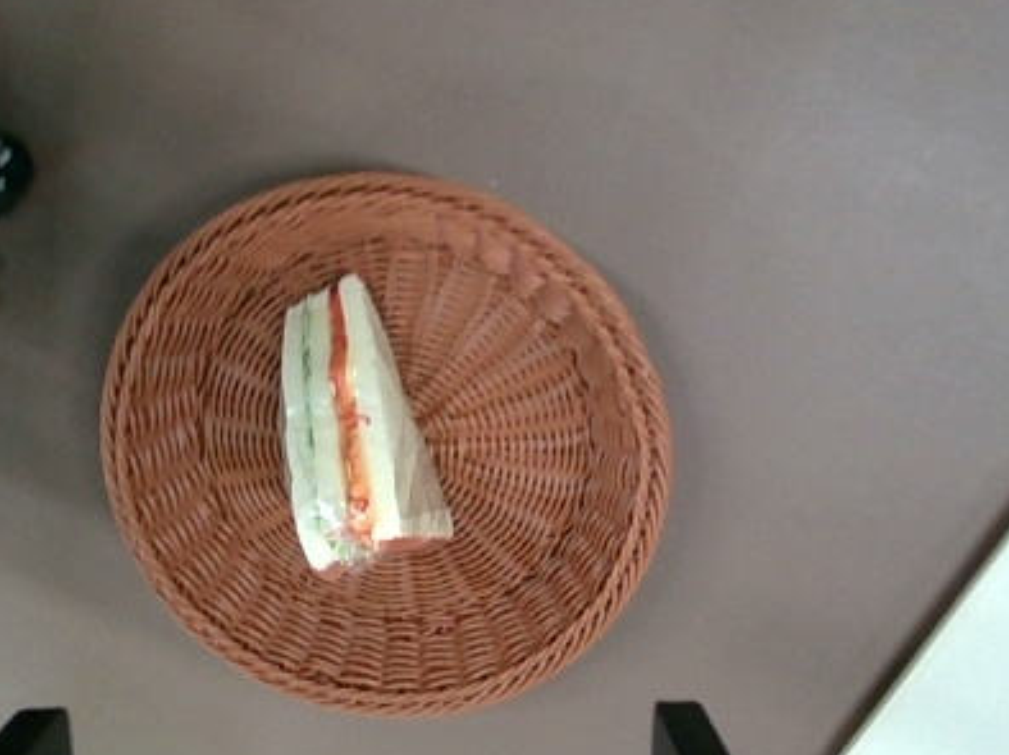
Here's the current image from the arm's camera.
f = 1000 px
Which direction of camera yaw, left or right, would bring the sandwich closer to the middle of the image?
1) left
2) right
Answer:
1
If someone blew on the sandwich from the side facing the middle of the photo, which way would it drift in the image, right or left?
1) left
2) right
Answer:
1
